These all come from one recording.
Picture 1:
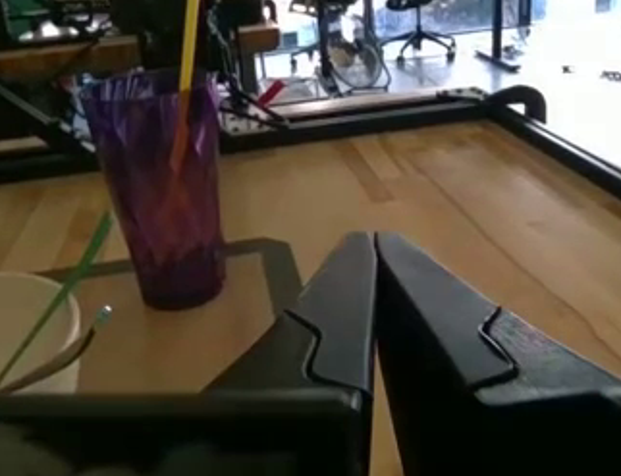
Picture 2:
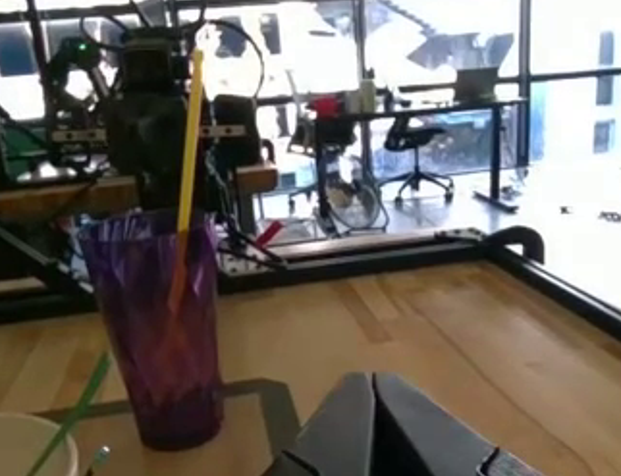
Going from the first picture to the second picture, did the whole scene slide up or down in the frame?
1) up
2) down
2
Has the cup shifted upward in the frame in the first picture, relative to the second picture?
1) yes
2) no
1
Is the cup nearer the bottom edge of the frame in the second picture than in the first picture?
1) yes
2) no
1
